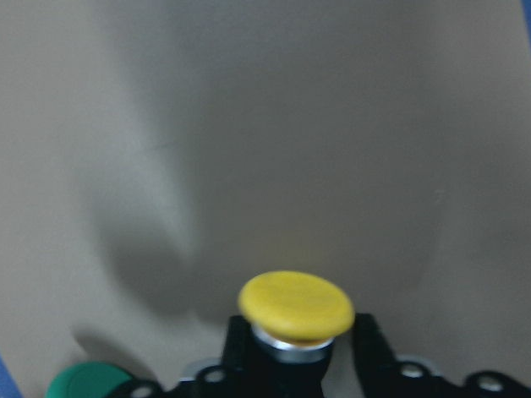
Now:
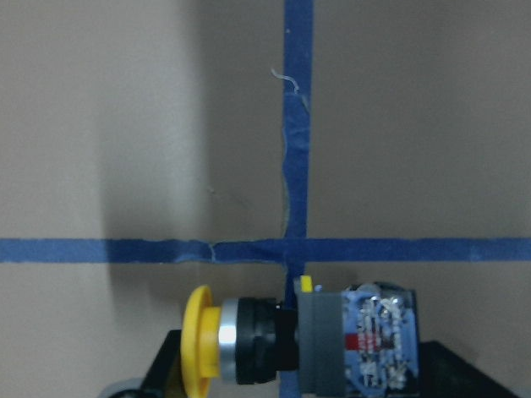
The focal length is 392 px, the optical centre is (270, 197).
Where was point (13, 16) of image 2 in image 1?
out of view
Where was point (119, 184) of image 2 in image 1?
out of view
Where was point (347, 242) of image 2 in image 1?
out of view
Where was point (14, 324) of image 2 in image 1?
out of view
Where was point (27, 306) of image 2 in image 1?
out of view
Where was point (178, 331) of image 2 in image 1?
on the gripper
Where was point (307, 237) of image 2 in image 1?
out of view
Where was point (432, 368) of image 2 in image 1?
on the gripper
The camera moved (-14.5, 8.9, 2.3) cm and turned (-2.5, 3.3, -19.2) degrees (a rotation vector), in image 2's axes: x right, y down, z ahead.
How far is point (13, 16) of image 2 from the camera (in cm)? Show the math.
In image 1: out of view, so can't triangulate
Estimated depth: about 13.3 cm
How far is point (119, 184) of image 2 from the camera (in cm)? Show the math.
In image 1: out of view, so can't triangulate
Estimated depth: about 14.7 cm
